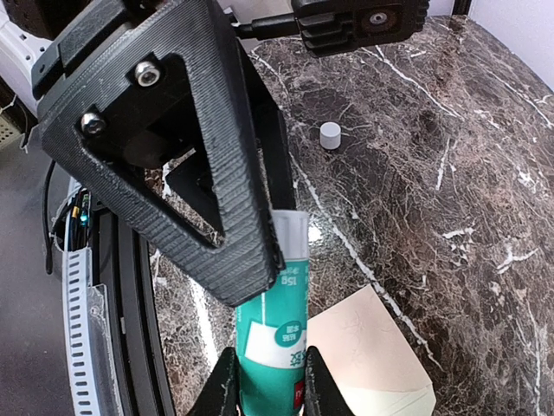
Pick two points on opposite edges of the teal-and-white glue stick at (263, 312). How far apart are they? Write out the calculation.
Physical span ≈ 2.1 cm
Edge pixels: (236, 312), (306, 314)
Span in pixels = √((306 − 236)² + (314 − 312)²) = 70 px
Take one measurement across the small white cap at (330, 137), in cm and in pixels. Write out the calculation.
Physical span ≈ 3.1 cm
Edge pixels: (330, 122), (330, 149)
Span in pixels = 149 − 122 = 27 px
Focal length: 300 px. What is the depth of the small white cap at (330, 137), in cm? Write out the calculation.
Depth = focal length × physical span ÷ span in pixels = 300 × 3.1 ÷ 27 = 34.4 cm
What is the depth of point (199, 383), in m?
0.232
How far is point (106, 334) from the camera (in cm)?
25.9
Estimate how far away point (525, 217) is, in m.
0.254
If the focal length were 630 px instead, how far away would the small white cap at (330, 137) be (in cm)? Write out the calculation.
Depth = focal length × physical span ÷ span in pixels = 630 × 3.1 ÷ 27 = 72.3 cm
